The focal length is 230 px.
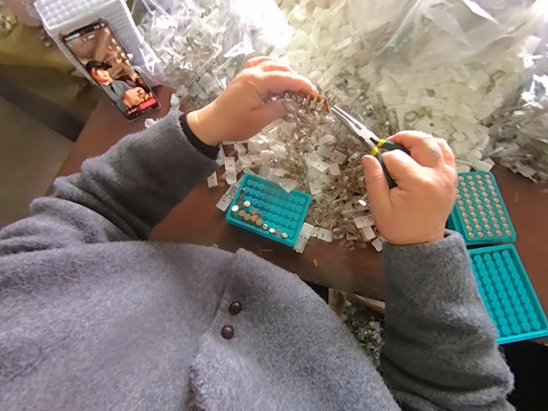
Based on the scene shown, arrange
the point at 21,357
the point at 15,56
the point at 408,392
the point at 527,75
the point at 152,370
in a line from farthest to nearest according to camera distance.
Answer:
the point at 15,56, the point at 527,75, the point at 408,392, the point at 152,370, the point at 21,357

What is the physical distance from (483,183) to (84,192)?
62.6cm

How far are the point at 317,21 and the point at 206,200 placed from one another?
420 mm

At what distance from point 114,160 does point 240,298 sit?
0.767 ft

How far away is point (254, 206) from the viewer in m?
0.42

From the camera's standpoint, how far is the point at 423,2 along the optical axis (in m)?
0.35

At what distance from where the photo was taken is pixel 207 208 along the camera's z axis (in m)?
0.44

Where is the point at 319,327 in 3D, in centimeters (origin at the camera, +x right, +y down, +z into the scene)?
(4.8, 12.7, 24.2)

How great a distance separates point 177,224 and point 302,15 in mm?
499

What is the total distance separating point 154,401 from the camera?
173mm

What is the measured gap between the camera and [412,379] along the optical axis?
0.809ft

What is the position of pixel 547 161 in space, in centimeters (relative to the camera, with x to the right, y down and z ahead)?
(49.0, -7.8, 41.6)

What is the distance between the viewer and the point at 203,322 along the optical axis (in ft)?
0.86

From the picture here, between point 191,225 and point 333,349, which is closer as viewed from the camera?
point 333,349

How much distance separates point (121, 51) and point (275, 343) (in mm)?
536

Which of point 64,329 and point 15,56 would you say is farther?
point 15,56

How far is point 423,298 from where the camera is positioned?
8.81 inches

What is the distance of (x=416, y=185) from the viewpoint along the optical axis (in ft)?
0.70

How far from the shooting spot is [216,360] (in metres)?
0.17

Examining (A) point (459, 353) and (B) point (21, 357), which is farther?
(A) point (459, 353)

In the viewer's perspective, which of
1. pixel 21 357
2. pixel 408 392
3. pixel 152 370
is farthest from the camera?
pixel 408 392

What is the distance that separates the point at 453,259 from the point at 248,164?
347mm

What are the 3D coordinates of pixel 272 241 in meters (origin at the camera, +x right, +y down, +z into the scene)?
(-0.003, 0.065, 0.422)
